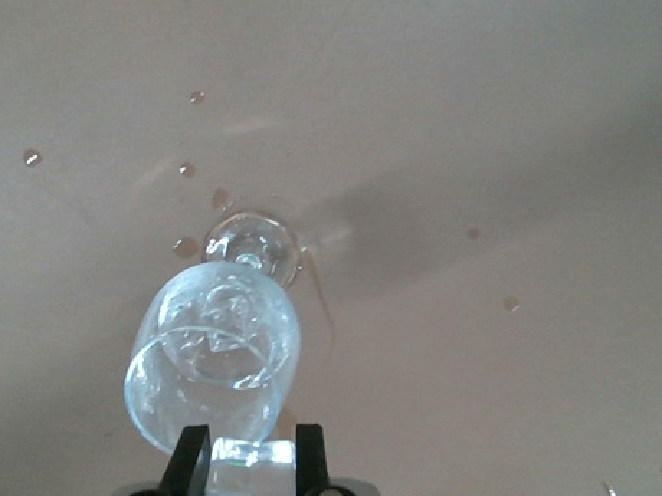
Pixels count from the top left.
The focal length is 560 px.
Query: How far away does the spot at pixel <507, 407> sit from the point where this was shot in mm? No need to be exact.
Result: approx. 446 millimetres
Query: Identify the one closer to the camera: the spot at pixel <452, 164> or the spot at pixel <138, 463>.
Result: the spot at pixel <452, 164>
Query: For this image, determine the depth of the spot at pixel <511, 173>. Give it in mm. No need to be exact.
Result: approx. 396 millimetres
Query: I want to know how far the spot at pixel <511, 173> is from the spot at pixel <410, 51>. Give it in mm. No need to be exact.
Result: approx. 109 millimetres
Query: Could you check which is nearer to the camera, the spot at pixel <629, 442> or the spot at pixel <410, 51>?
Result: the spot at pixel <410, 51>
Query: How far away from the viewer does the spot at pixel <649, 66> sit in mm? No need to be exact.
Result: approx. 380 millimetres
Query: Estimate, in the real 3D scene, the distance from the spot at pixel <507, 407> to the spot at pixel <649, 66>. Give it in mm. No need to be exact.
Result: approx. 263 millimetres
